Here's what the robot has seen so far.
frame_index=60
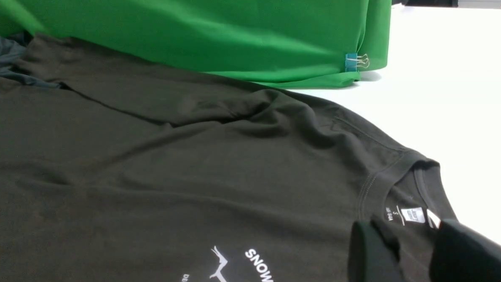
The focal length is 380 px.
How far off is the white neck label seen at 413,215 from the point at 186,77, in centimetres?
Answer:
44.1 centimeters
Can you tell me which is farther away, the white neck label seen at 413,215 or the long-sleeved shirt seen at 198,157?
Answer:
the long-sleeved shirt
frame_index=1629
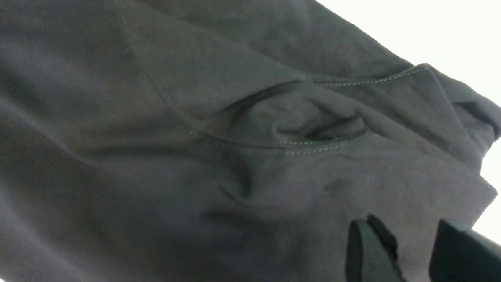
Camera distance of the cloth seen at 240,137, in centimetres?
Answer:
22.6 centimeters
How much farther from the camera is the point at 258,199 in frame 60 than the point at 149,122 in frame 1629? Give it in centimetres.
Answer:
16.3 centimeters
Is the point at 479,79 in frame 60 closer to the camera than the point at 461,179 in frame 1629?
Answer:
no
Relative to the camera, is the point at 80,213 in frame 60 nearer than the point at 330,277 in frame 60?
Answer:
no
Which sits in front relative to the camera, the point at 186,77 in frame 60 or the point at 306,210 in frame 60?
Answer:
the point at 306,210 in frame 60
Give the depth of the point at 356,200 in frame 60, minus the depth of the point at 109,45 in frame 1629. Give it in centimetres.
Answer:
15.3 centimeters
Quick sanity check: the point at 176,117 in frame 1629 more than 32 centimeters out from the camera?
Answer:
no
